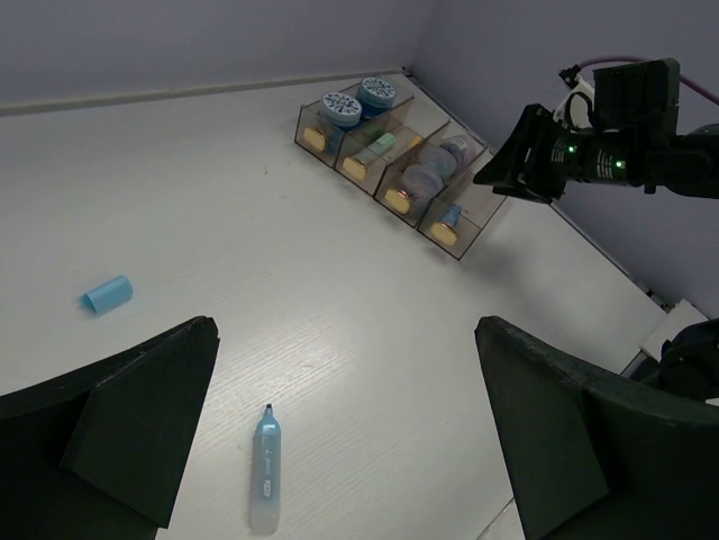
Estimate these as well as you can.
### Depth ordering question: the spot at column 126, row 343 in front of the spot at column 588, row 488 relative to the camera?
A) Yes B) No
B

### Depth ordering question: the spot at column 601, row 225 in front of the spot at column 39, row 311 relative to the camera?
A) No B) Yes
A

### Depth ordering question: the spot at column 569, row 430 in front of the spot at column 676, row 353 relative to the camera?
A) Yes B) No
A

